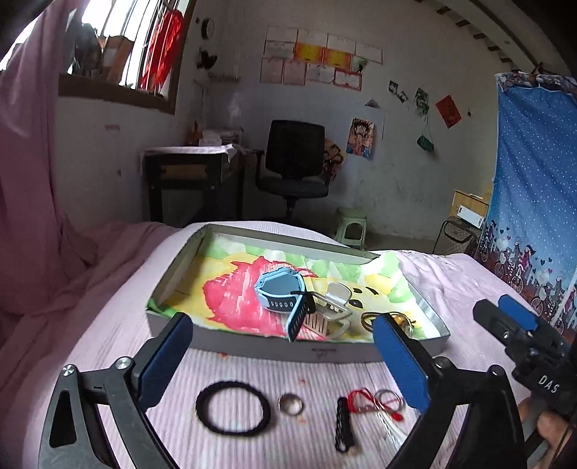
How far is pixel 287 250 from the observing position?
1.378ft

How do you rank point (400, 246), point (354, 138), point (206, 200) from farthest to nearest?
point (400, 246), point (354, 138), point (206, 200)

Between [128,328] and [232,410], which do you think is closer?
[232,410]

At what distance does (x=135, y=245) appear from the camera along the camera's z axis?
58.0 cm

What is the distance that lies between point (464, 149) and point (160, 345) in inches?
123.80

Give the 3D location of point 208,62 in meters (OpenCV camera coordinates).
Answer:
(-0.562, -1.267, 1.228)

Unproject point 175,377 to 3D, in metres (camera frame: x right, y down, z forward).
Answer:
(-0.093, 0.116, 0.143)

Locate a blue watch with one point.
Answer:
[281,295]

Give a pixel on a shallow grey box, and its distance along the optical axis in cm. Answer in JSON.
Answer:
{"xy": [250, 347], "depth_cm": 17.8}

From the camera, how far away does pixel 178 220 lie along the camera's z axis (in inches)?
54.31

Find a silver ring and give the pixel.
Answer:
(290, 404)

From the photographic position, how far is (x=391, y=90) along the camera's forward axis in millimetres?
1804

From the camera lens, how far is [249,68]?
5.492ft

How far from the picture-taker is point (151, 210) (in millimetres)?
934

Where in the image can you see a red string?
[352, 401]

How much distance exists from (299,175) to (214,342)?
1.757m

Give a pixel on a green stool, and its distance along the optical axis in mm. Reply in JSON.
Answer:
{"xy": [351, 227], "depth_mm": 1858}

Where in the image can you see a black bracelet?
(342,424)

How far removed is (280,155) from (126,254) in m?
1.462

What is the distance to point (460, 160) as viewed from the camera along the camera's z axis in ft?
6.790

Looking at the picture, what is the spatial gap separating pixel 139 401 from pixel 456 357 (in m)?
0.363

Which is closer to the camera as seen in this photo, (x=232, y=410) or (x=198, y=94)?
(x=232, y=410)

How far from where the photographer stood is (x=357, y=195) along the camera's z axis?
220.1 cm
